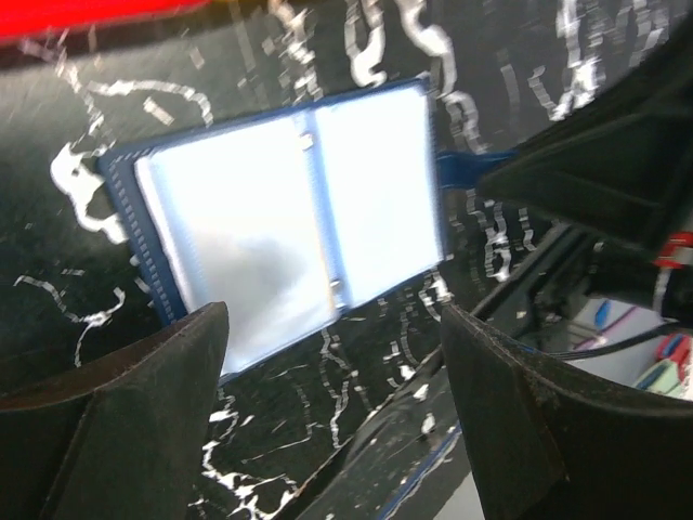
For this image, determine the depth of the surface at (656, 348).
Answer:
23.3 inches.
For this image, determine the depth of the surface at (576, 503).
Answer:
2.7 inches.
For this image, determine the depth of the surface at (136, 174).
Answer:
5.9 inches.
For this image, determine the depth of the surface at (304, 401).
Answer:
8.8 inches.
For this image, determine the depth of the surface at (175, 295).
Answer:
6.5 inches.
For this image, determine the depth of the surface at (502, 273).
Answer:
12.1 inches.
